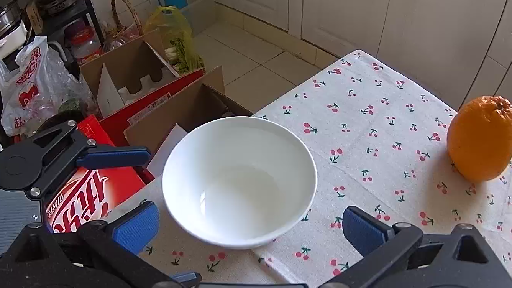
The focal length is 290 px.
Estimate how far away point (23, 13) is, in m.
0.813
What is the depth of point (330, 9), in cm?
102.0
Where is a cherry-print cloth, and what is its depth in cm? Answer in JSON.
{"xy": [373, 130], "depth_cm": 29.3}
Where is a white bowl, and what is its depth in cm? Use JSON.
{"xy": [241, 179], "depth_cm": 25.7}
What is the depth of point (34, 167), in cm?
15.3
